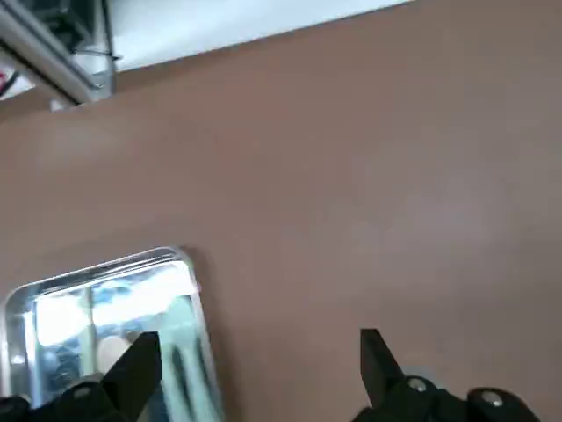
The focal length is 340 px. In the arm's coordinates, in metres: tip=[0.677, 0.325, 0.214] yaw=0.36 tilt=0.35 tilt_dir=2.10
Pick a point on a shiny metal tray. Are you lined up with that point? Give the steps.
Shiny metal tray: pixel (71, 323)
Where the gripper would land: (287, 309)
Offset right in the image ≈ -0.234 m
Offset up in the image ≈ -0.014 m
Image right, in the arm's axes = (cos(yaw), sin(yaw)) = (cos(0.36), sin(0.36)) = (0.936, 0.352)
Image up, in the arm's axes = (-sin(yaw), cos(yaw)) = (-0.352, 0.936)
Move = offset right * image right + offset up * image up = -0.234 * (0.936, 0.352) + (-0.014) * (-0.352, 0.936) = (-0.214, -0.095) m
Goal = tip + move = (0.677, 0.325) + (-0.214, -0.095) = (0.463, 0.230) m
Length of the move = sqrt((-0.214)^2 + (-0.095)^2) = 0.234 m
Lined up (within 0.02 m)? 0.234 >= 0.02, so no
